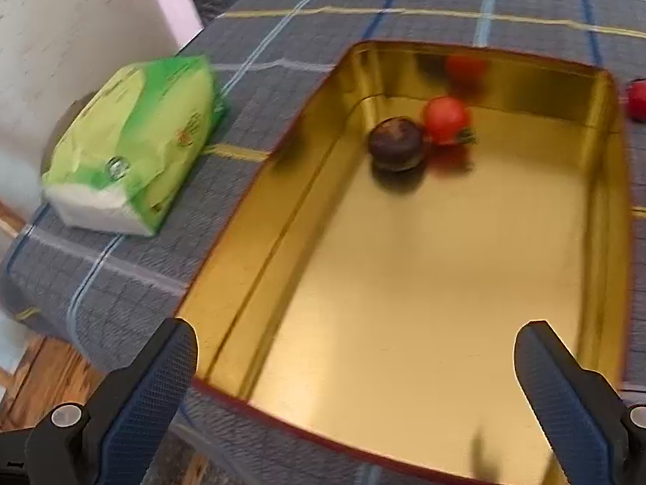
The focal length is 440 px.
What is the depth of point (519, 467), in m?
0.154
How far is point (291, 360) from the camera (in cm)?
20.5
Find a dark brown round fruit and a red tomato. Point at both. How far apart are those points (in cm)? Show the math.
Dark brown round fruit: at (394, 140), depth ~ 25.7 cm
Red tomato: at (446, 117), depth ~ 25.8 cm
Gap across the image ~ 3.5 cm
Depth gap = 25.8 - 25.7 = 0.1 cm
Distance = sqrt(gap across the image**2 + depth gap**2) = sqrt(3.5**2 + 0.1**2) = 3.5 cm
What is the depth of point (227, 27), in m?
0.462
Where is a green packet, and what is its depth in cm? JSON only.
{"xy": [118, 166], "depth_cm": 26.0}
